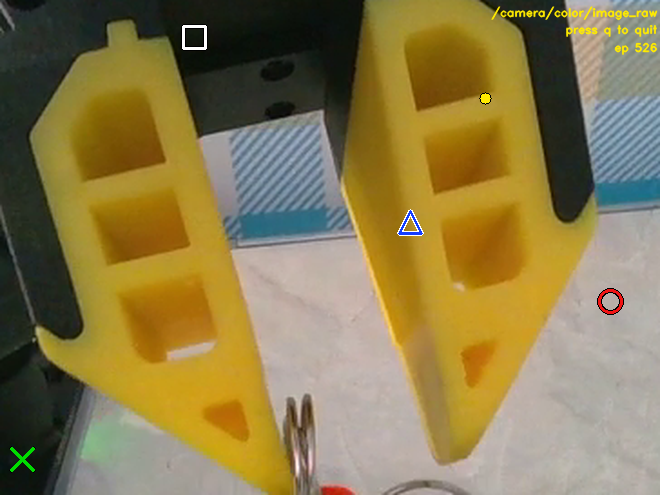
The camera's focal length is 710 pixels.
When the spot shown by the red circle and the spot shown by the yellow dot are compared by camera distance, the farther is the spot shown by the red circle.
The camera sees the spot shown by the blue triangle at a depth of 9.3 centimeters.
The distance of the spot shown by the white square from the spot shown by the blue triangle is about 5.4 centimeters.
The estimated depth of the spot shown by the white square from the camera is 12.1 centimeters.
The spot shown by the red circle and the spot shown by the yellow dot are 47.9 centimeters apart.
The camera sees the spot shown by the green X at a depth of 40.1 centimeters.
